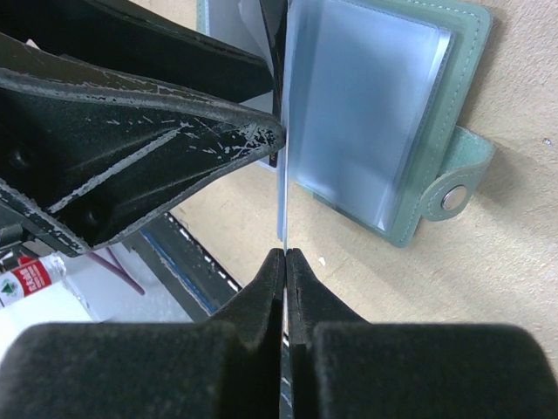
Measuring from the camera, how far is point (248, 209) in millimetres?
272

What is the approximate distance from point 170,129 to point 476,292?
14.7cm

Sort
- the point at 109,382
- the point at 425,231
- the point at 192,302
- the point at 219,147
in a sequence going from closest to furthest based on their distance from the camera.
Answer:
1. the point at 109,382
2. the point at 219,147
3. the point at 425,231
4. the point at 192,302

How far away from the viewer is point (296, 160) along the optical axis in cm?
20.0

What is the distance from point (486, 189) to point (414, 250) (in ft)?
0.16

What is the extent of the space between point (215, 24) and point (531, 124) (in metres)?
0.15

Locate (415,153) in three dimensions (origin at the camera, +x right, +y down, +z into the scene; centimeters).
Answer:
(5.5, -2.3, 15.2)

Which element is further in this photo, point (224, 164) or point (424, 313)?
point (424, 313)

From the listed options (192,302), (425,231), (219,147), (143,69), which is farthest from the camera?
(192,302)

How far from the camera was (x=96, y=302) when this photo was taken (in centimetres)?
75.7

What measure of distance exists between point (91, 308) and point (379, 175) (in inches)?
32.90

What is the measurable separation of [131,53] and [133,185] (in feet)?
0.17

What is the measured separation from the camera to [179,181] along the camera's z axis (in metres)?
0.14

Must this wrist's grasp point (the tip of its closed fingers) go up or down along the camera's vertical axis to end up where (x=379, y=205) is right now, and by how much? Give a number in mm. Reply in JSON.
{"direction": "up", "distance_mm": 20}

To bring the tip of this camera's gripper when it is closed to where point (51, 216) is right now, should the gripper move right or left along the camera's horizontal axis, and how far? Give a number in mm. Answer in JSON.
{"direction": "left", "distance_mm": 74}

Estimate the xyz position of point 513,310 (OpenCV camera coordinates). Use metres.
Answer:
(0.102, 0.043, 0.159)

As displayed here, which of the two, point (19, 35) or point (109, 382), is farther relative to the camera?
point (19, 35)

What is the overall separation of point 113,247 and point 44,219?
429 millimetres

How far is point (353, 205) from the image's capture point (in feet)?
0.60

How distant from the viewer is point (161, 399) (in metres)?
0.03

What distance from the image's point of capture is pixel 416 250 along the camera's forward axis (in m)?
0.18

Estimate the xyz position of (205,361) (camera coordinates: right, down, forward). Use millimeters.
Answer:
(-6, 13, 33)

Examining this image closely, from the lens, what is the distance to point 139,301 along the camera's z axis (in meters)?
0.54

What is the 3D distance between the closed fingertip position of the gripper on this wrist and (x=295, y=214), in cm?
8.9

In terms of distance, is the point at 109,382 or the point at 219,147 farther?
the point at 219,147

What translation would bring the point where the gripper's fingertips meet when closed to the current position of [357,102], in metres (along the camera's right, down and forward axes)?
(0.031, -0.063, 0.011)

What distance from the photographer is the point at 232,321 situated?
0.08m
